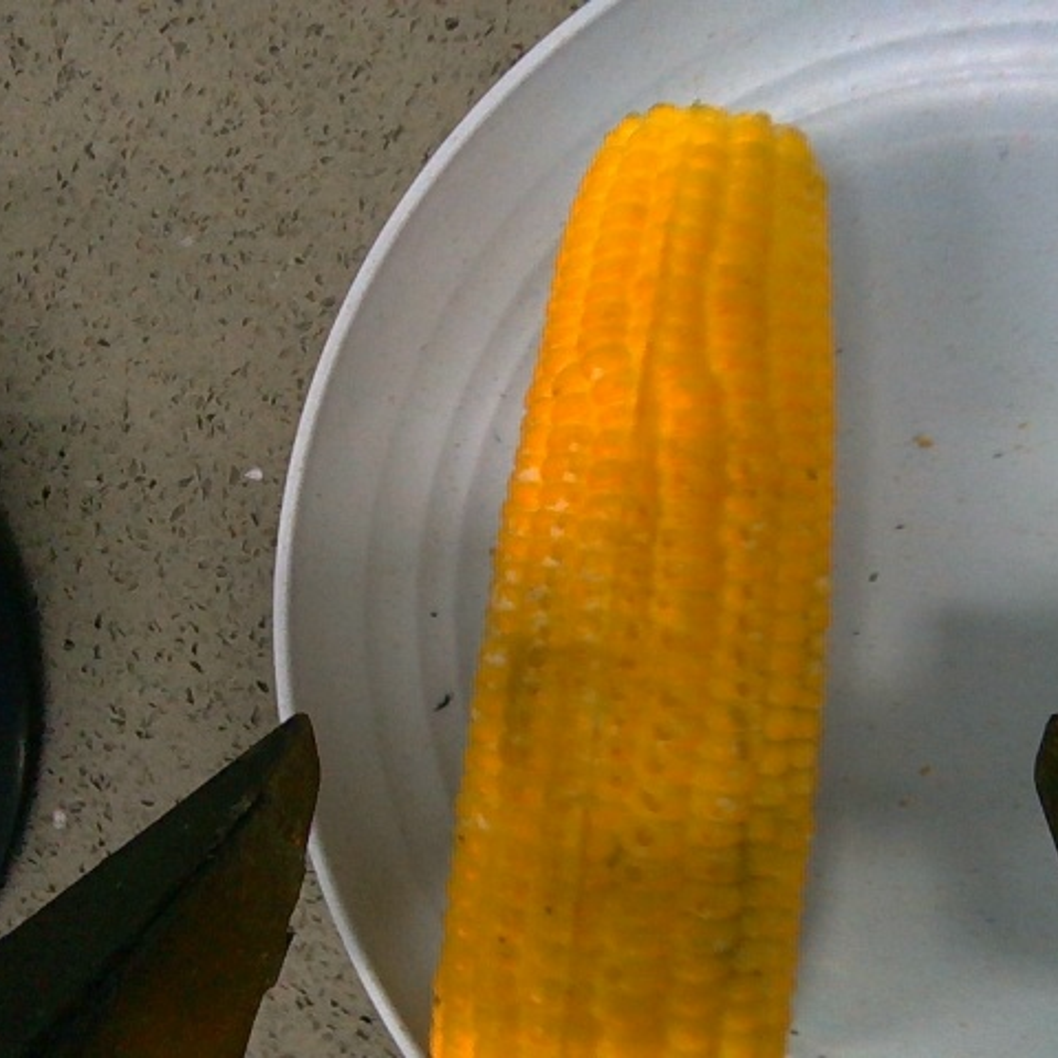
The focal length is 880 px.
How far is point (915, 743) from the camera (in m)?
0.139
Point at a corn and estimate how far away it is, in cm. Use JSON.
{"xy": [622, 924], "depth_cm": 10.6}
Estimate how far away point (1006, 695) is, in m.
0.136
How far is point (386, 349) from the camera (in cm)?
14.0
